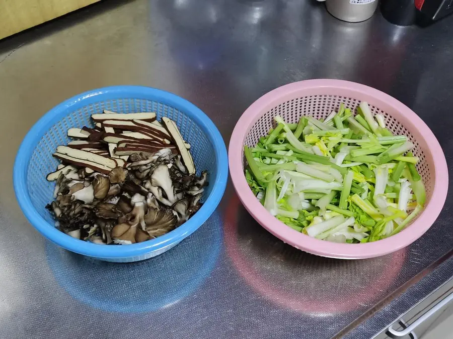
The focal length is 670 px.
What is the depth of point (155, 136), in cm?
77.0
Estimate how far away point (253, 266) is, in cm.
74.4
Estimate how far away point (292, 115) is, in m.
0.82
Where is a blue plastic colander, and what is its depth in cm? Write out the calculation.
Location: (79, 117)
Endpoints: (13, 178), (224, 146)
Size in the image = √((224 − 13)² + (178 − 146)²) = 213 px
True size ≈ 23.4 cm
Distance = focal length × true size / size in the image = 670 × 23.4 / 213 = 73.6 cm
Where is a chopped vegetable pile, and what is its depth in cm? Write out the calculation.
Location: (337, 177)
Endpoints: (247, 160), (425, 193)
Size in the image = √((425 − 247)² + (193 − 160)²) = 181 px
True size ≈ 20.5 cm
Distance = focal length × true size / size in the image = 670 × 20.5 / 181 = 75.9 cm
